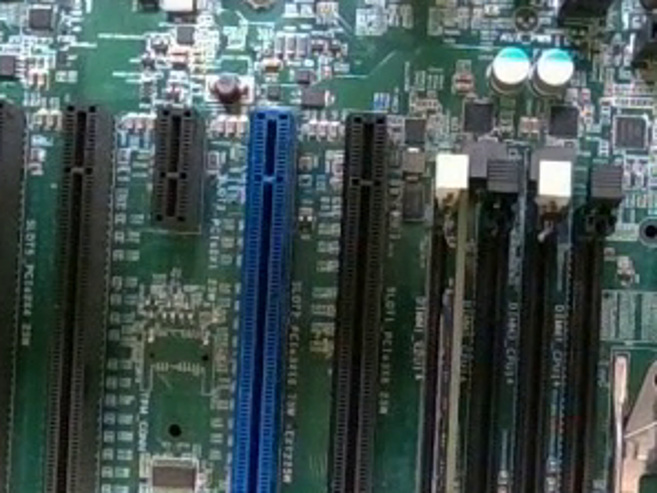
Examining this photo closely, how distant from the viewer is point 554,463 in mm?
181

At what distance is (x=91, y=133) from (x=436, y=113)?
7.4cm

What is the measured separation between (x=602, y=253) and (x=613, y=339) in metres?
0.02

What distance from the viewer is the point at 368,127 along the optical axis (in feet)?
0.62

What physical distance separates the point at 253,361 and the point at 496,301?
0.05 metres

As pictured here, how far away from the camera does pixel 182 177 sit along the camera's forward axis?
0.19 metres

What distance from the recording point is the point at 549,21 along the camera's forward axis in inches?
7.69

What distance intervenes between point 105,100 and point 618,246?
0.12 m

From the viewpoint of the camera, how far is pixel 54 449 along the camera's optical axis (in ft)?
0.60

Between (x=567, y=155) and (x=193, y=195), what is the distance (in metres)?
0.08

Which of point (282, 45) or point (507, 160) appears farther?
point (282, 45)

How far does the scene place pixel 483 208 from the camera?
7.23 inches

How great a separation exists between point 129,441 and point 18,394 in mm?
27

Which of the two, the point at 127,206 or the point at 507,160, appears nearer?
the point at 507,160

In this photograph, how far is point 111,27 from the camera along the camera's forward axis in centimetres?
20.3

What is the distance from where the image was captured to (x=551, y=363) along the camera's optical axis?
184 mm

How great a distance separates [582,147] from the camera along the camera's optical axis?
0.19 m

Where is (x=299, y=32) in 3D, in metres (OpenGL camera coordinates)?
(-0.006, 0.047, -0.200)

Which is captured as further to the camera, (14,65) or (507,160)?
(14,65)

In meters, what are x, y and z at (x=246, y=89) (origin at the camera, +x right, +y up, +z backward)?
(-0.018, 0.034, -0.199)

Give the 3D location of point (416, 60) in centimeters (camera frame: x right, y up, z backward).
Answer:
(2.0, 4.1, -19.7)
